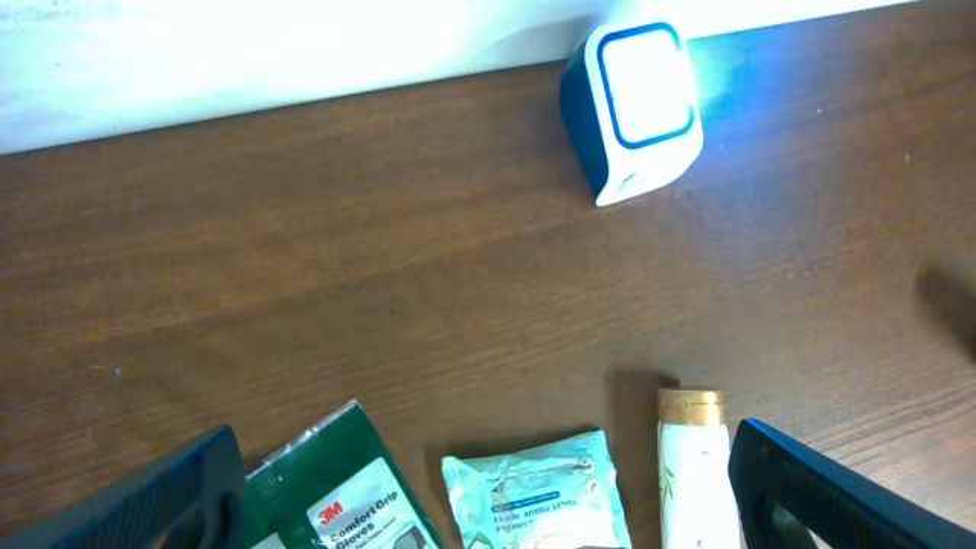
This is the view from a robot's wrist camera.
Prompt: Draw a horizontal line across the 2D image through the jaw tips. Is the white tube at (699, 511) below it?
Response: yes

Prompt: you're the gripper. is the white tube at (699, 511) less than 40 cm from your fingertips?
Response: yes

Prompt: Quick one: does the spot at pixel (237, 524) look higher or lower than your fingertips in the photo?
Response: lower

